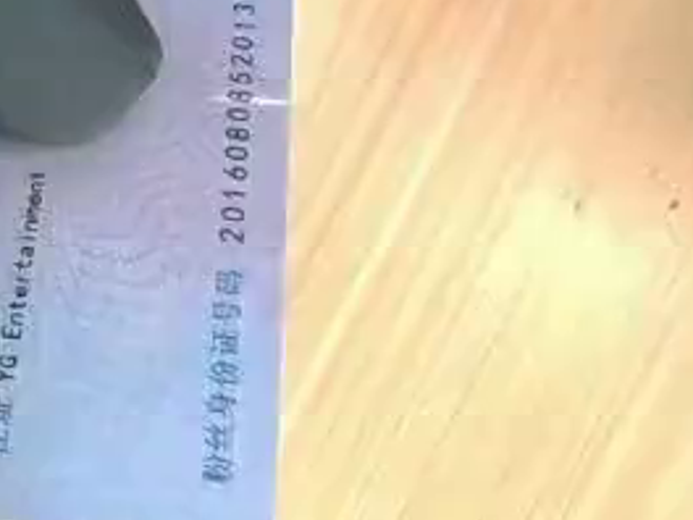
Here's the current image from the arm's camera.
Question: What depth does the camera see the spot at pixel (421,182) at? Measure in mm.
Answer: about 265 millimetres

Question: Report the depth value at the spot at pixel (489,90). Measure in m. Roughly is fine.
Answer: about 0.27 metres

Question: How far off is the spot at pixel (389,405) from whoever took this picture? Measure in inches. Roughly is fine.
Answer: about 11 inches

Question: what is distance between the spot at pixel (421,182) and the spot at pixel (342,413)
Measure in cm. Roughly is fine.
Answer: about 6 centimetres

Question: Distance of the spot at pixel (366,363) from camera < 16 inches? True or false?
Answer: true

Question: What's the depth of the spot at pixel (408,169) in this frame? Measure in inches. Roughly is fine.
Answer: about 10 inches

